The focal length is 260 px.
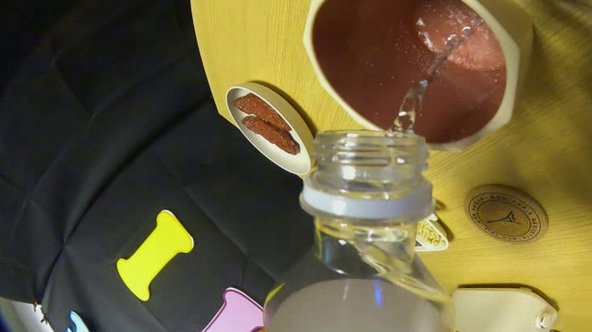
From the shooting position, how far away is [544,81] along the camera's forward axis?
11.5 centimetres

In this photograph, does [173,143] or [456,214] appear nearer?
[456,214]

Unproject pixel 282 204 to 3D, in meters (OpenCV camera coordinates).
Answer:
(-0.038, 0.115, 0.696)

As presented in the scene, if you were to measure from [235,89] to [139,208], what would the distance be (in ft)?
1.93

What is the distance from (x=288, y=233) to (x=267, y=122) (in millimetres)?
349

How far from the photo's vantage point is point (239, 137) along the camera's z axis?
2.712 feet

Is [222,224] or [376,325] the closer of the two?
[376,325]

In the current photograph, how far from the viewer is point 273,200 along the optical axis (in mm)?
705

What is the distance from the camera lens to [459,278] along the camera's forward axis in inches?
16.81

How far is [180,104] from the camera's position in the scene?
86.0 cm

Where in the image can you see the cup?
[514, 38]

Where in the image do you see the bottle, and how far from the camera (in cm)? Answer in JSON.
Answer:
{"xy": [358, 318], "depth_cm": 6.2}

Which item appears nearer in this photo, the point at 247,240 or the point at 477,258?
the point at 477,258

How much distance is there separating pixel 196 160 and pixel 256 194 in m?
0.25

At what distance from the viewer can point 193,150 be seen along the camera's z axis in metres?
0.82

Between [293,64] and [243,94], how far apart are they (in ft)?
0.51

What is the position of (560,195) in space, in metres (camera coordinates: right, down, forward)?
(0.246, 0.016, 0.153)

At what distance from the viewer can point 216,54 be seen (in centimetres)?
43.6

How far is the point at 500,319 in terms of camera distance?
0.705ft
